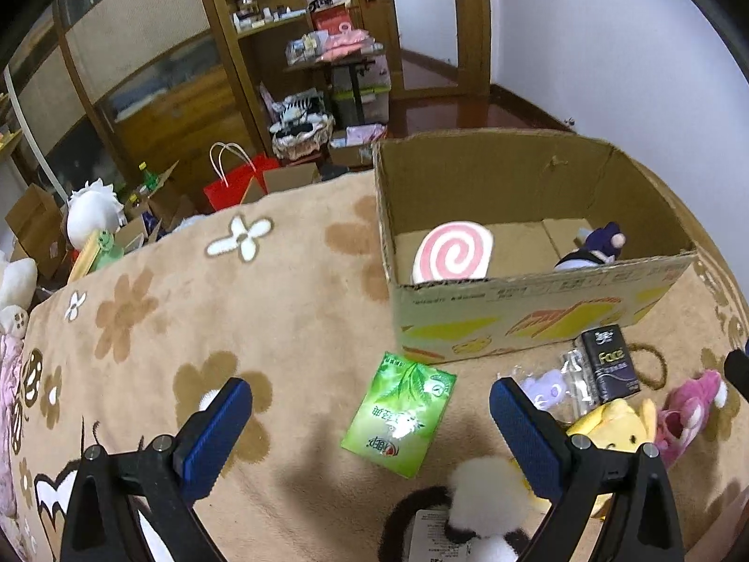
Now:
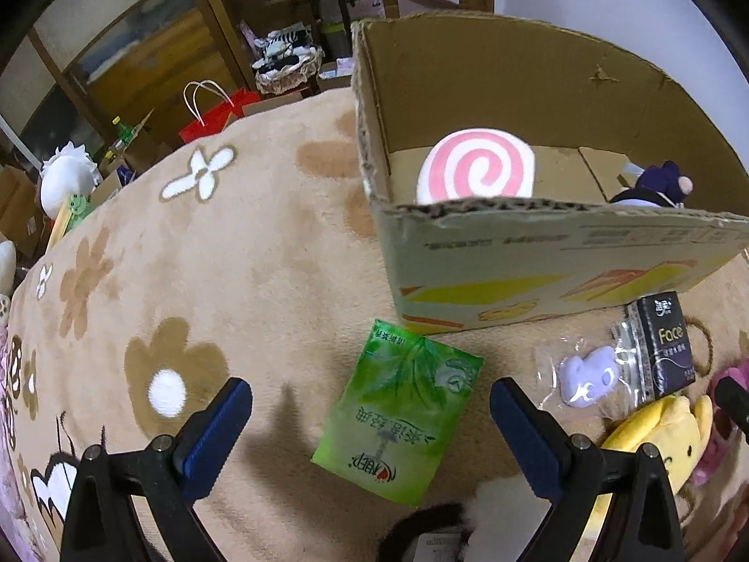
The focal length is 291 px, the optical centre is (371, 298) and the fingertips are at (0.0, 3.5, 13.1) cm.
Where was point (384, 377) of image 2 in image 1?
[391, 386]
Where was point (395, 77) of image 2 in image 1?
[400, 182]
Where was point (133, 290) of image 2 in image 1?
[182, 327]
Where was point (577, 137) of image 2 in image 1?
[538, 213]
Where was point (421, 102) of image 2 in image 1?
[418, 199]
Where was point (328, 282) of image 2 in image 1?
[350, 329]
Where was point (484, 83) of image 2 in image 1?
[463, 182]
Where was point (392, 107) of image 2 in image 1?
[397, 204]
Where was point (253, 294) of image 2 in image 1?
[293, 337]
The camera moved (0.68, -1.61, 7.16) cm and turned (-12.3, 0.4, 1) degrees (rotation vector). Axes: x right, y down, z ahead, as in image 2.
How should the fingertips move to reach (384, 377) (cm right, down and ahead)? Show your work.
In image 1: (391, 386)
Lens distortion: small
With the camera's turn undone = (391, 386) rotated by (12.3, -0.4, -1) degrees = (389, 321)
Parallax in y = 321 - 377 = -56 px
Pixels from centre = 321 - 298 = 23 px
Depth = (focal length * move down - pixels from centre * move ahead) / parallax = (291 * (-1.61) - 23 * 7.16) / (-56) = (-468.51 - 164.68) / (-56) = -633.19 / (-56) = 11.3 cm
Right of the camera = (x - centre x) * depth / focal length = (384 - 371) * 11.3 / 291 = 0.5 cm
Down from the camera = (y - centre y) * depth / focal length = (377 - 298) * 11.3 / 291 = 3.1 cm
Offset = (right, down, depth) - fingertips = (0.5, 3.1, 11.3) - (0.0, 3.5, 13.1) = (0.5, -0.4, -1.8) cm
Is that point where the fingertips would close? yes
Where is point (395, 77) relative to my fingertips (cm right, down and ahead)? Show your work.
In image 1: (400, 182)
Lens distortion: too large to triangulate
Estimated depth ≈ 13.6 cm
Right of the camera ≈ 1.4 cm
Down from the camera ≈ -13.1 cm
Offset = (right, down, depth) - fingertips = (1.4, -13.1, 13.6) - (0.0, 3.5, 13.1) = (1.4, -16.6, 0.5) cm
Is that point where the fingertips would close? no
